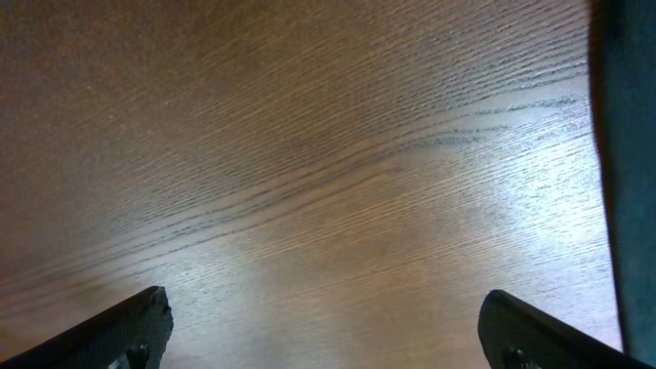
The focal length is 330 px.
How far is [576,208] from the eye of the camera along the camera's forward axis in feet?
0.678

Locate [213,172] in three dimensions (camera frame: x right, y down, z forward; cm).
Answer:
(-6.9, -0.7, 20.7)

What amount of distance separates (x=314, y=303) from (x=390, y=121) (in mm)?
158

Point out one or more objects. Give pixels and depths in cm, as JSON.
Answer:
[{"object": "dark strip", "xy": [627, 154], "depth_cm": 18.4}]

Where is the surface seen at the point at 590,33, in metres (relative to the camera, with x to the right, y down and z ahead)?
(0.127, -0.072, 0.157)

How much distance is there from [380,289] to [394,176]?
0.098m

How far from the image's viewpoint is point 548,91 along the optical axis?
172 millimetres

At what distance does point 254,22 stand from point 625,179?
0.226 meters

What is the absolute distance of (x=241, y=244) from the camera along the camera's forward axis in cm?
23.5

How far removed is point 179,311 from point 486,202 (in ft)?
0.825

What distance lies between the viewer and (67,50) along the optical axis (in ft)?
0.570

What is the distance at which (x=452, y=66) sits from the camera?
0.168 m

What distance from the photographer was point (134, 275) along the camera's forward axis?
0.842 feet

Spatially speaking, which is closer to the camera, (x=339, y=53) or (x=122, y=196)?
(x=339, y=53)

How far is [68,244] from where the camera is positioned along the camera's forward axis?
0.801 ft

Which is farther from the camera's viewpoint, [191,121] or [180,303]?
[180,303]

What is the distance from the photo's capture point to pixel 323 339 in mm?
285

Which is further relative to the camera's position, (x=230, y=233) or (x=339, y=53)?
(x=230, y=233)
